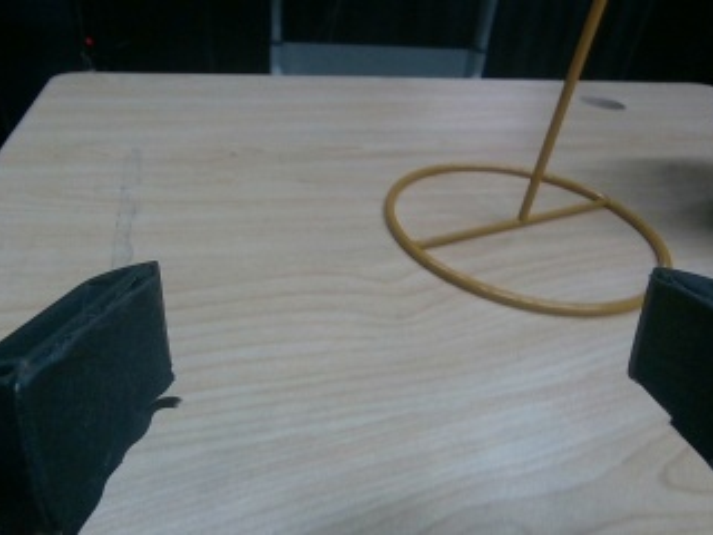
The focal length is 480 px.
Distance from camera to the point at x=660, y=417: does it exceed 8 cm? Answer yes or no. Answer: Yes.
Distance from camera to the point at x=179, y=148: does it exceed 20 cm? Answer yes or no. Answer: Yes.
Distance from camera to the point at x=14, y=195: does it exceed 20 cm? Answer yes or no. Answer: Yes.
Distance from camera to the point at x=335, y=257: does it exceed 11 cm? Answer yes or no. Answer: Yes.
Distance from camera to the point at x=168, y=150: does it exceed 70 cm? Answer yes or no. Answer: No.
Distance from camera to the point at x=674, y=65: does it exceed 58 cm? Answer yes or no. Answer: Yes.
